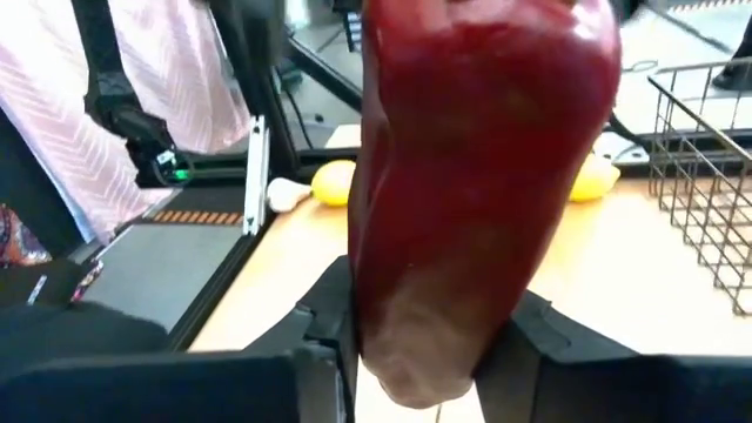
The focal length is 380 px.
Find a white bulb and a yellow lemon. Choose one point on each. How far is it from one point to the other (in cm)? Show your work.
White bulb: pixel (288, 193), depth ~ 49.0 cm
Yellow lemon: pixel (333, 178), depth ~ 46.8 cm
Gap across the image ~ 6.2 cm
Depth gap = 49.0 - 46.8 = 2.2 cm
Straight-line distance = sqrt(gap across the image**2 + depth gap**2) = sqrt(6.2**2 + 2.2**2) = 6.6 cm
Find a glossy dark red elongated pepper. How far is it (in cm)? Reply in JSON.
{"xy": [491, 72], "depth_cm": 5.0}
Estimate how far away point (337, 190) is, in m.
0.464
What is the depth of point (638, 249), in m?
0.344
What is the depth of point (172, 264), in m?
0.450
